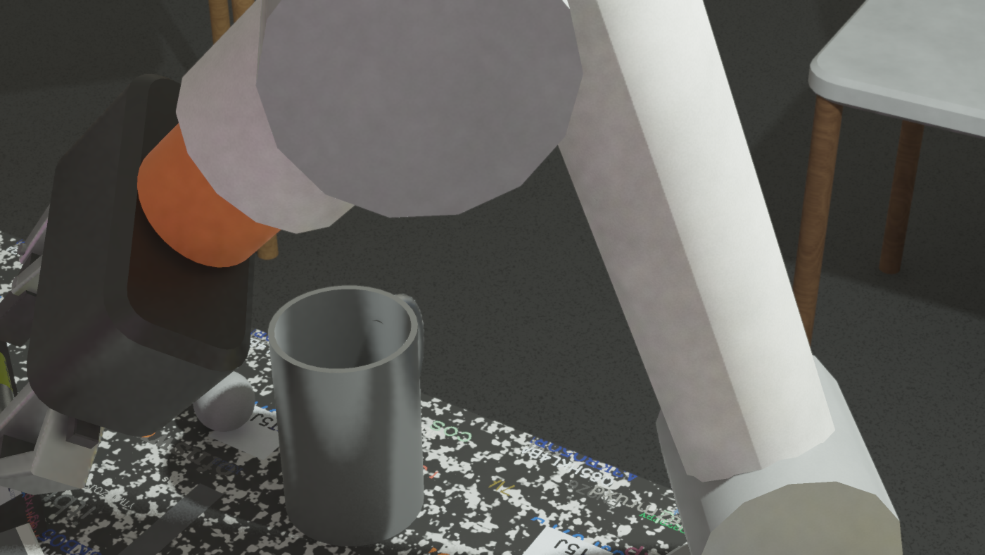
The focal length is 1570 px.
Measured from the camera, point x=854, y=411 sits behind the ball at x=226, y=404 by 104.7 cm.
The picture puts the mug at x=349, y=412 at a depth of 71.4 cm.
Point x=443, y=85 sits 38.7 cm from the camera.
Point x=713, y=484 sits 60.1 cm from the camera.
